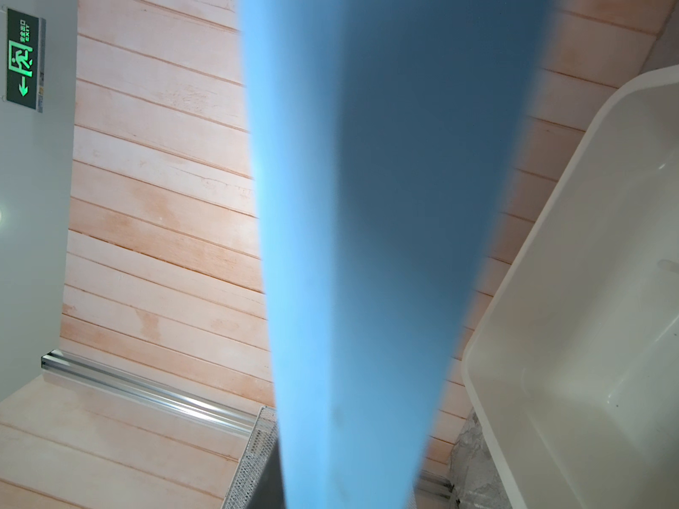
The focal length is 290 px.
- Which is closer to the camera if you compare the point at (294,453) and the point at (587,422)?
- Between the point at (294,453) and the point at (587,422), the one that comes first in depth is the point at (294,453).
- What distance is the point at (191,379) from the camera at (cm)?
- The range from the camera to the point at (191,379) is 63.2 centimetres.
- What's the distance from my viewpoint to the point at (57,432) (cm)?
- The point at (57,432) lies at roughly 50.2 centimetres from the camera.
